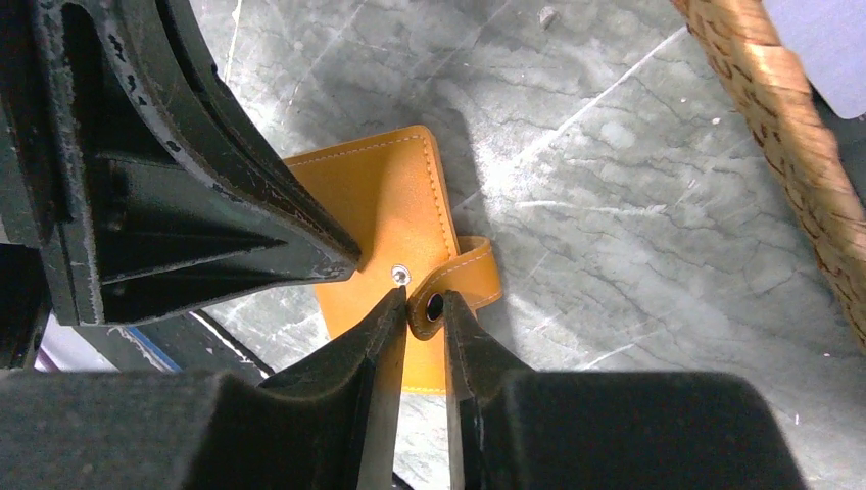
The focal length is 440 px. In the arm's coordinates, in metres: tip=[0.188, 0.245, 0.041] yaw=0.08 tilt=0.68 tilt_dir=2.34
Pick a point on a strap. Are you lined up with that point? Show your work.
Strap: at (467, 275)
Going straight down, the gripper lands at: (423, 298)
Error right in the image ≈ 0.009 m
Error up in the image ≈ 0.005 m
Image right, in the arm's axes = (cos(yaw), sin(yaw)) = (cos(0.08), sin(0.08)) = (0.997, 0.080)
Image up, in the arm's axes = (-sin(yaw), cos(yaw)) = (-0.080, 0.997)
Move = error right × image right + error up × image up = 0.009 × (0.997, 0.080) + 0.005 × (-0.080, 0.997) = (0.009, 0.006) m
Goal = tip + move = (0.188, 0.245) + (0.009, 0.006) = (0.197, 0.251) m
Length of the move = √(0.009² + 0.006²) = 0.011 m
Lined up (within 0.02 m)? 0.011 < 0.02, so yes
